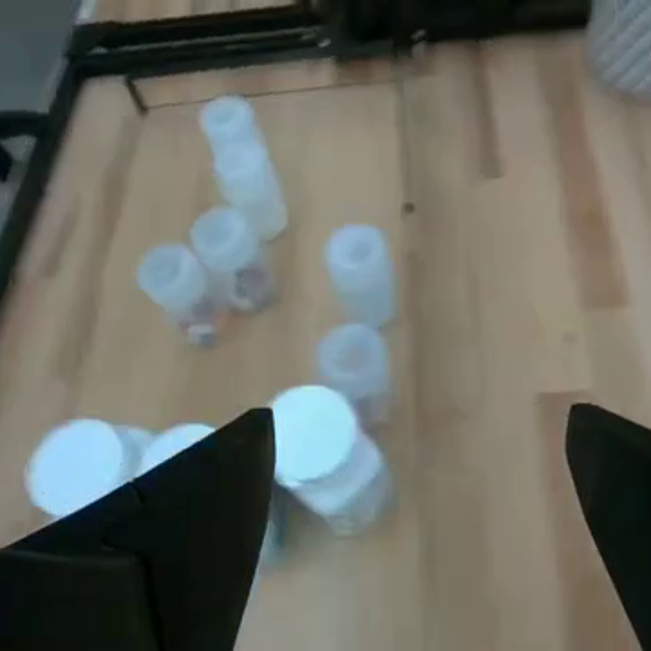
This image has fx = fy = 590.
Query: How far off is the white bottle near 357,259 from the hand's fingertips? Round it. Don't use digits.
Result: twenty centimetres
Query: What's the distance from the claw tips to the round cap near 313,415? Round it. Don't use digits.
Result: thirteen centimetres
